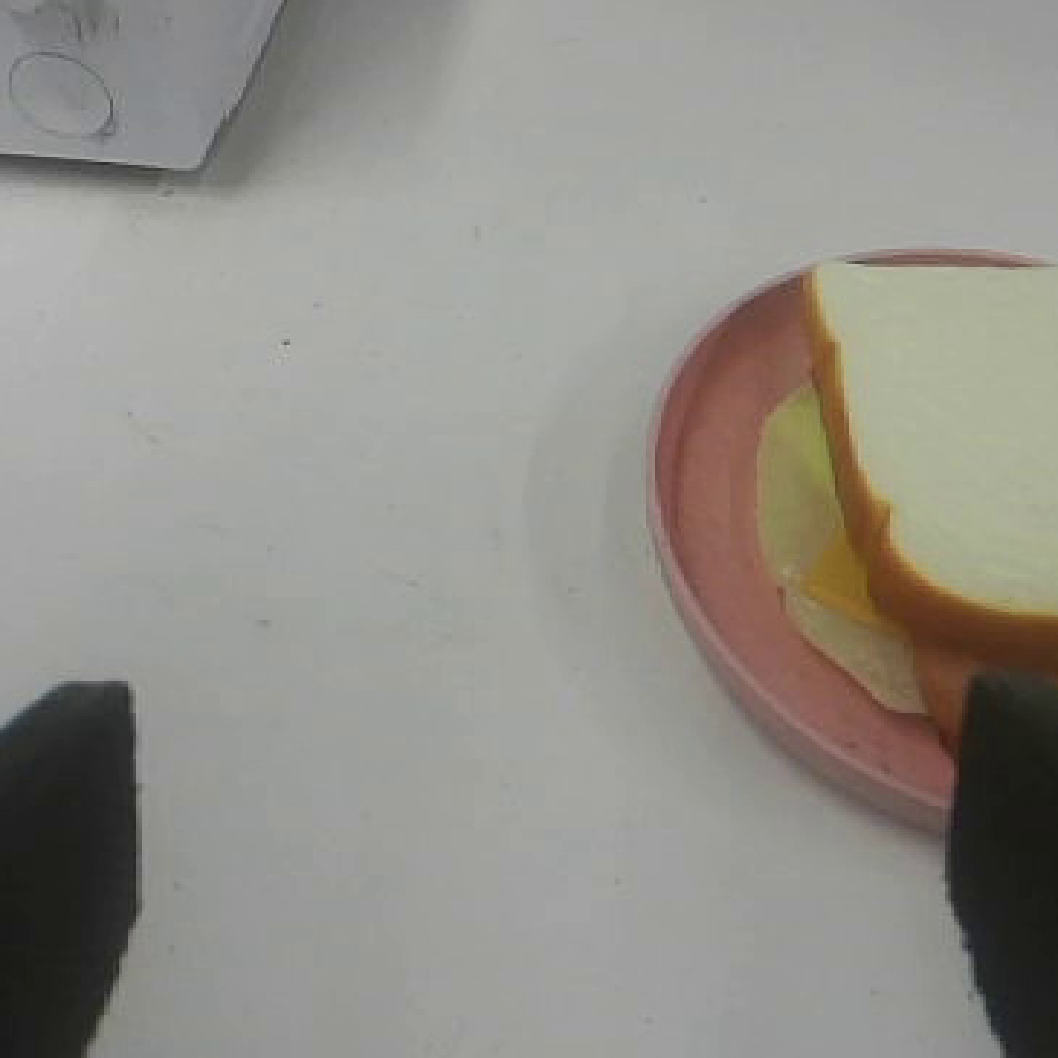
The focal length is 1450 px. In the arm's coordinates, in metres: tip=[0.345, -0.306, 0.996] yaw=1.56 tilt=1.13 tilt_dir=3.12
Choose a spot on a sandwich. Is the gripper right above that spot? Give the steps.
Sandwich: at (1024, 462)
Where the gripper would land: below the image
Gap right in the image ≈ 0.142 m
Gap up in the image ≈ 0.200 m
Image right, in the arm's axes = (cos(yaw), sin(yaw)) = (cos(1.56), sin(1.56)) = (0.011, 1.000)
Image up, in the arm's axes = (-sin(yaw), cos(yaw)) = (-1.000, 0.011)
Move = gap right * image right + gap up * image up = 0.142 * (0.011, 1.000) + 0.200 * (-1.000, 0.011) = (-0.198, 0.144) m
New position = tip + move = (0.345, -0.306) + (-0.198, 0.144) = (0.147, -0.162) m
Length of the move = sqrt((-0.198)^2 + 0.144^2) = 0.245 m
Lined up (within 0.02 m)? 0.245 >= 0.02, so no
